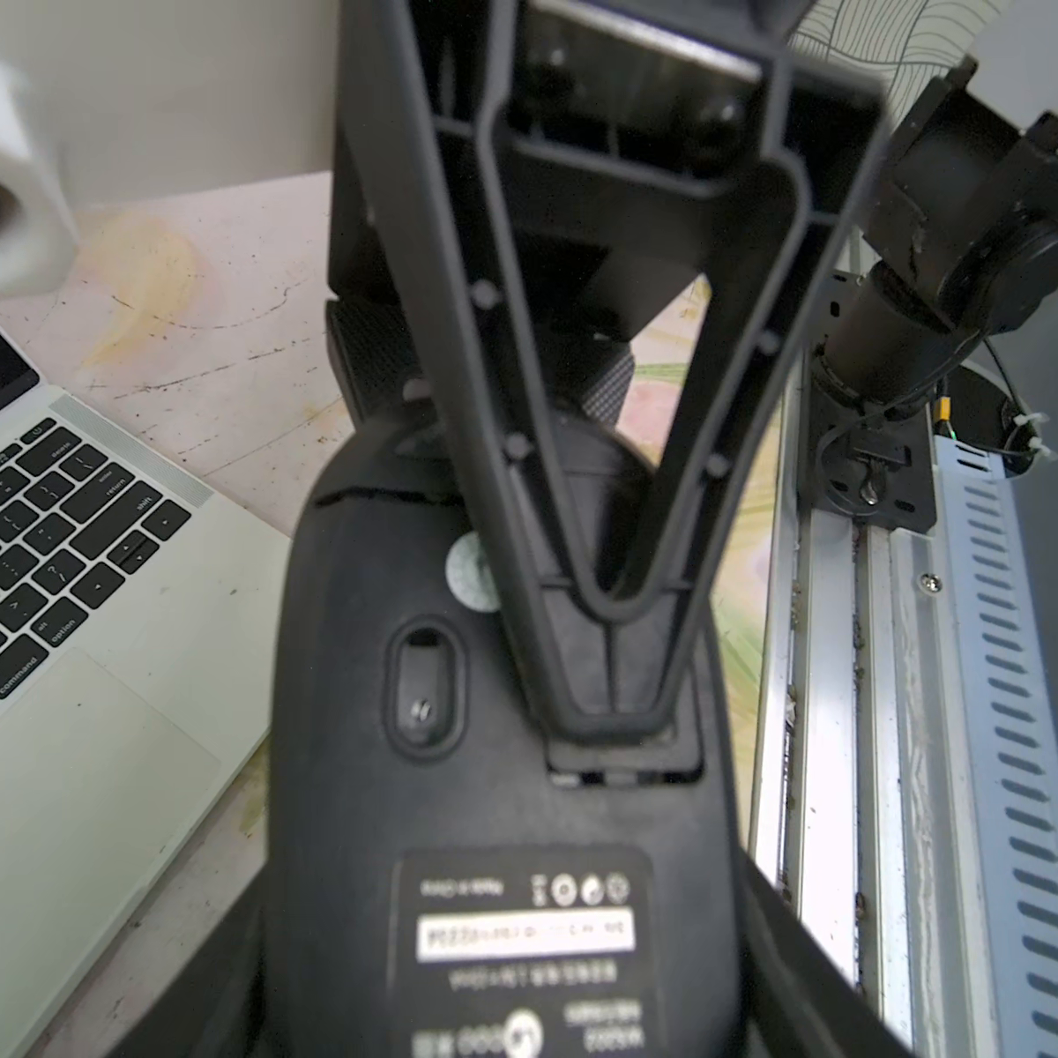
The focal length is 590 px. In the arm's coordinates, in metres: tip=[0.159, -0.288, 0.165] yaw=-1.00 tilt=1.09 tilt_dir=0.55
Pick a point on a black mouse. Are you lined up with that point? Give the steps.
Black mouse: pixel (365, 870)
Where the gripper would land if it went straight down: (503, 850)
Gap right in the picture ≈ -0.016 m
Gap up in the picture ≈ -0.006 m
Picture right, in the arm's axes = (cos(yaw), sin(yaw)) = (cos(-1.00), sin(-1.00)) = (0.540, -0.841)
Picture up, in the arm's axes = (-sin(yaw), cos(yaw)) = (0.841, 0.540)
Move = gap right × picture right + gap up × picture up = -0.016 × (0.540, -0.841) + (-0.006) × (0.841, 0.540) = (-0.014, 0.010) m
Goal = tip + move = (0.159, -0.288) + (-0.014, 0.010) = (0.145, -0.278) m
Distance to move = √((-0.014)² + 0.010²) = 0.017 m
Lined up (within 0.02 m)? 0.017 < 0.02, so yes
